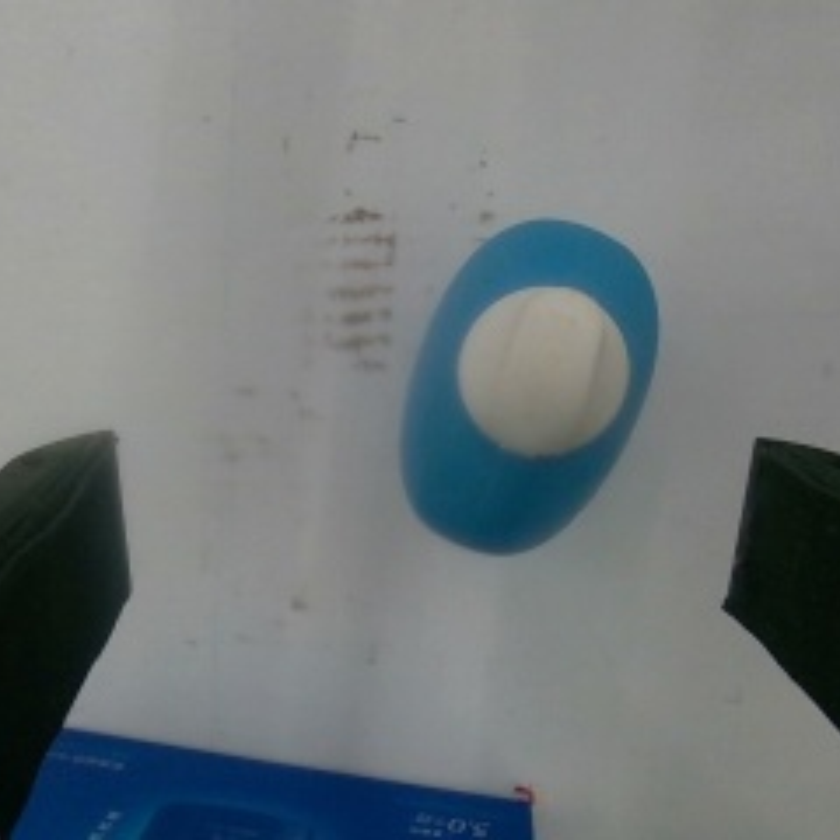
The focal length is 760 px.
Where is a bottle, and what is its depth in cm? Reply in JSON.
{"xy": [533, 404], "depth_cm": 14.7}
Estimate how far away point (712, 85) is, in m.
0.31
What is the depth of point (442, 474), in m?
0.18
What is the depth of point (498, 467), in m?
0.16
